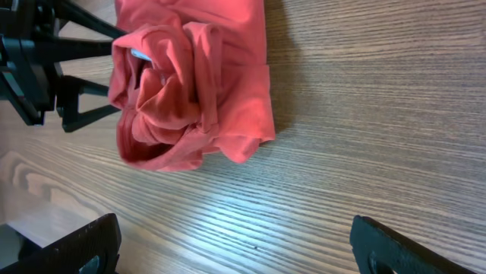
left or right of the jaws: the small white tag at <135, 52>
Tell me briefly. For the small white tag at <135, 52>, it's left.
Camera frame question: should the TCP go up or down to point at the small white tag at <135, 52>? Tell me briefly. Up, in the camera frame.
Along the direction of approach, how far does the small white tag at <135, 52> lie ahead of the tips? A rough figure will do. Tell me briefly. That'd be 14 centimetres.
